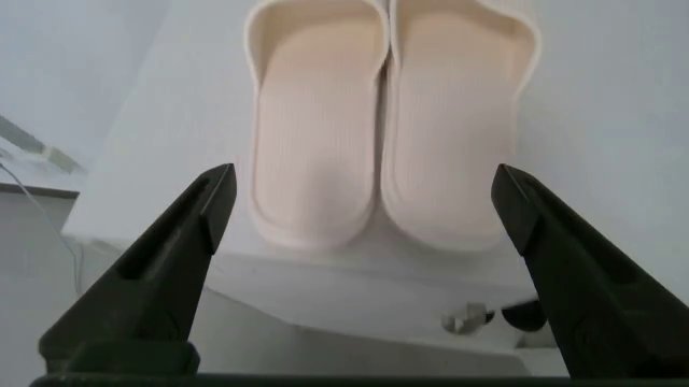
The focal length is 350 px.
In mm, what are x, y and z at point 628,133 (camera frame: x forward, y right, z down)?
(257, 210, -42)

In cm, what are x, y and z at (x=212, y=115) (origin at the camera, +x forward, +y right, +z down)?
(26.2, -9.8, -5.6)

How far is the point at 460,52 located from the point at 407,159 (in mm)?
94

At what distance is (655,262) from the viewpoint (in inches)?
8.42

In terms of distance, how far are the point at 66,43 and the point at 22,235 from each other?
932mm

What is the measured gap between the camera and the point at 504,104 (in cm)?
23.9

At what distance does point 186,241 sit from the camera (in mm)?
90

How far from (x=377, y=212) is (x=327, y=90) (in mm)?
93

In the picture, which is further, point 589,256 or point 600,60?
point 600,60

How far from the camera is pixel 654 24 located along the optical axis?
311 millimetres

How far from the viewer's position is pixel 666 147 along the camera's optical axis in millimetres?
252

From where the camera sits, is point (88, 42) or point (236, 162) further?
point (88, 42)

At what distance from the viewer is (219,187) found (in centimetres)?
11.3

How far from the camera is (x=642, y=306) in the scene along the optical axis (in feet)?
0.233

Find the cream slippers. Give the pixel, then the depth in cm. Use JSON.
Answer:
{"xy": [371, 118], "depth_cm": 23.6}

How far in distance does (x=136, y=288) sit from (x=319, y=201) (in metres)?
0.143

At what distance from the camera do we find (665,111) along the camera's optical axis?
26.8 cm

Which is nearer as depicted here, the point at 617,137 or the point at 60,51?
the point at 617,137
